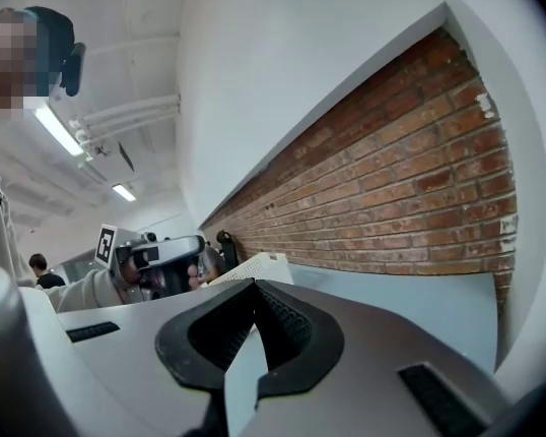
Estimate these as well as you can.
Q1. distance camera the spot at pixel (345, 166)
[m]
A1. 0.536

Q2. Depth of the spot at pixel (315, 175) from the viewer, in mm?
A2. 662

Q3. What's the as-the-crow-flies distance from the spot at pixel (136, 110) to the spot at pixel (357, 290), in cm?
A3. 243.9

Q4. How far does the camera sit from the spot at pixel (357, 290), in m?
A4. 0.573

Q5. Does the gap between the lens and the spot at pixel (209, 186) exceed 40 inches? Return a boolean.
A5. true

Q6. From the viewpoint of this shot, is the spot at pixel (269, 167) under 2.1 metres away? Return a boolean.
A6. true

